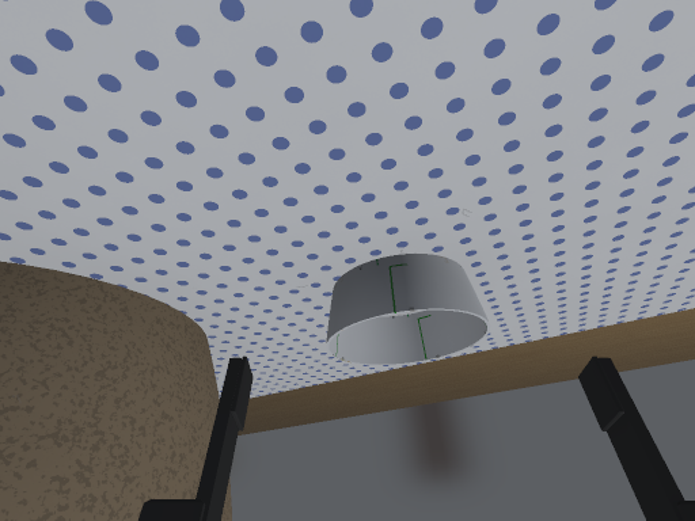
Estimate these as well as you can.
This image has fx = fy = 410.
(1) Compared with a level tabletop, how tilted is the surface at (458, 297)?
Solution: 81°
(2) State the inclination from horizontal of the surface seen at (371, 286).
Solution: 80°
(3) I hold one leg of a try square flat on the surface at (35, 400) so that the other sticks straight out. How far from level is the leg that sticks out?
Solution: 11°
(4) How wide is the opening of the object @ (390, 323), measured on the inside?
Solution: 0.078 metres
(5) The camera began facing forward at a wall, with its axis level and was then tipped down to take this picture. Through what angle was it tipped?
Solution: 30°
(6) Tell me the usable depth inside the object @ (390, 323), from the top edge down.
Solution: 0.028 metres
